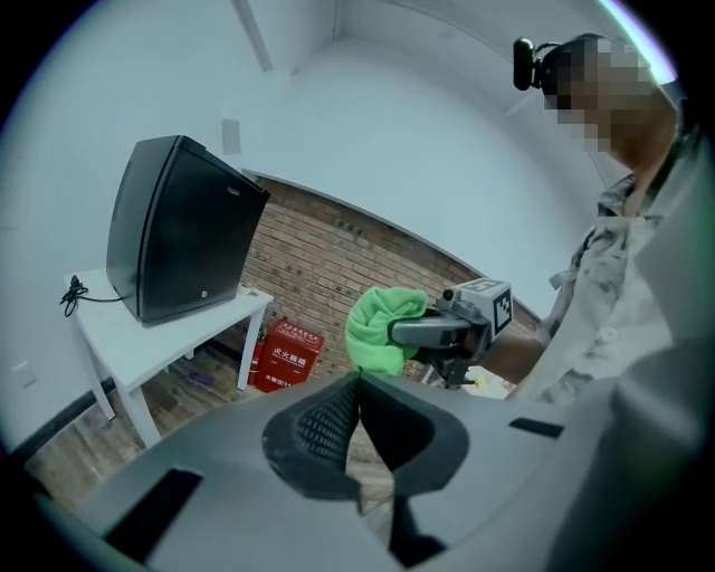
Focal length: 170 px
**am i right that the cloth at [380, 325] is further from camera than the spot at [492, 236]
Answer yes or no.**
no

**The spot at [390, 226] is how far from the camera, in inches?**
About 43.2 inches.

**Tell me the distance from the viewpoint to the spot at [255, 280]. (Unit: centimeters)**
It's roughly 110.4 centimeters from the lens.

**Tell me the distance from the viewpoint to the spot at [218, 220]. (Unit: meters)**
Roughly 0.413 meters.

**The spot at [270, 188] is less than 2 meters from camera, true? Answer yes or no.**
yes

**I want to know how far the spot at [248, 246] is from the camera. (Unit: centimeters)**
About 62.8 centimeters from the camera.

